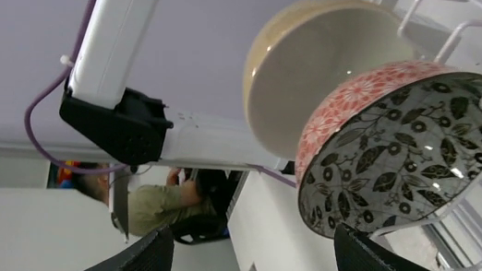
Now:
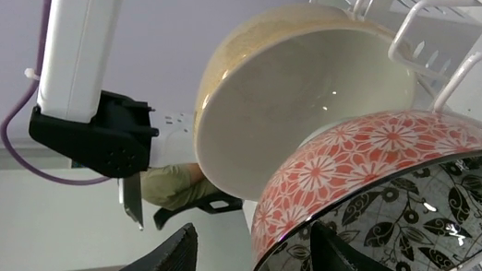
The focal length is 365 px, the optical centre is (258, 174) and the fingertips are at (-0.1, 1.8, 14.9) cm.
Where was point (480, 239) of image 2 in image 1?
[465, 177]
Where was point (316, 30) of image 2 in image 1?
[343, 9]
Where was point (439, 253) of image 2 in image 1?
[433, 193]
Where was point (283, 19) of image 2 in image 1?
[310, 6]
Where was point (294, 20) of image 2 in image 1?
[321, 4]
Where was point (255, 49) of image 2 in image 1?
[291, 26]
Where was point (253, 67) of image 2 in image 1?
[291, 42]
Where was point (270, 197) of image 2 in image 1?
[319, 115]
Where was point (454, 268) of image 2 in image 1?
[445, 205]
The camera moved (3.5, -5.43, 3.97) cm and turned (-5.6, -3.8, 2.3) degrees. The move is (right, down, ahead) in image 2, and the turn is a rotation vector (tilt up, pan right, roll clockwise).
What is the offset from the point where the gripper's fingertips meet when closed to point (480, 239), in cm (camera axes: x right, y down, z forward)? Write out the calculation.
Same point in image 1: (465, 177)
Lens distortion: small
Corrected for the turn = (465, 177) rotated by (5.6, 3.8, -2.3) degrees = (499, 131)
Shift in y = 131 - 239 = -108 px
Pixels from centre = 131 - 174 = -43 px
Depth = (focal length × move down - pixels from centre × move ahead) / shift = (365 × (-5.43) - (-43) × 3.97) / (-108) = (-1981.95 - (-170.71)) / (-108) = -1811.24 / (-108) = 16.8 cm
Right of the camera ≈ 10.4 cm
Down from the camera ≈ 3.0 cm
From the fingertips = (right, down, depth) - fingertips = (10.4, 3.0, 16.8) - (-0.1, 1.8, 14.9) = (10.5, 1.2, 1.9) cm
Between the fingers? no
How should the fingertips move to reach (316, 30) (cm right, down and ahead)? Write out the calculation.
Same point in image 1: (343, 9)
Lens distortion: small
Corrected for the turn = (343, 9) rotated by (5.6, 3.8, -2.3) degrees = (366, -44)
Shift in y = -44 - 30 = -74 px
Pixels from centre = -44 - 174 = -218 px
Depth = (focal length × move down - pixels from centre × move ahead) / shift = (365 × (-5.43) - (-218) × 3.97) / (-74) = (-1981.95 - (-865.46)) / (-74) = -1116.49 / (-74) = 15.1 cm
Right of the camera = (x - centre x) × depth / focal length = (316 - 258) × 15.1 / 365 = 2.4 cm
Down from the camera = (y - centre y) × depth / focal length = (30 - 174) × 15.1 / 365 = -6.0 cm
From the fingertips = (right, down, depth) - fingertips = (2.4, -6.0, 15.1) - (-0.1, 1.8, 14.9) = (2.5, -7.8, 0.2) cm
Between the fingers? no
